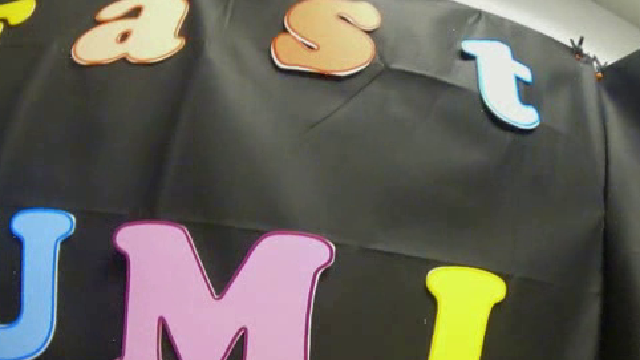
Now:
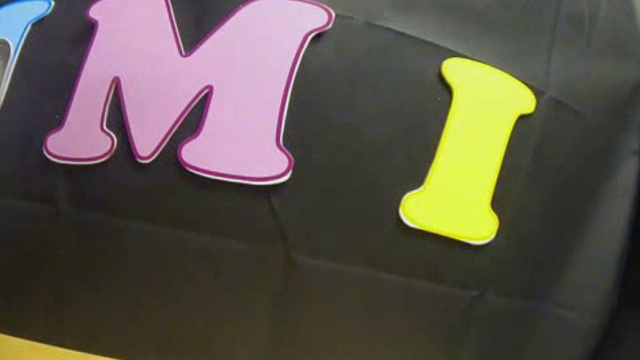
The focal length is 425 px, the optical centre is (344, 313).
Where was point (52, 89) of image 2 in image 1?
[100, 316]
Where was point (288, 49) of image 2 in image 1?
[302, 289]
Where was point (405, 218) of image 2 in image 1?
out of view
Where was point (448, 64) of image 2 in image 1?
[431, 275]
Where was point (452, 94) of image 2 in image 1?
[437, 302]
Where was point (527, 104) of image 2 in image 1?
[499, 292]
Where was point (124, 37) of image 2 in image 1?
[157, 275]
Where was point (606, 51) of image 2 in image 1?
[565, 204]
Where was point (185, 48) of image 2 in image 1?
[215, 290]
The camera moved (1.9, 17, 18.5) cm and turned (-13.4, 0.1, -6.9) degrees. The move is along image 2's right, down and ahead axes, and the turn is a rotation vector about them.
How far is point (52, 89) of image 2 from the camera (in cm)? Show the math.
Match in image 1: (100, 316)
Lens distortion: too large to triangulate
Depth by eye ≈ 39.2 cm
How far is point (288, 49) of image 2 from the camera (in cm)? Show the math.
Match in image 1: (302, 289)
Lens distortion: too large to triangulate
Depth by eye ≈ 43.1 cm
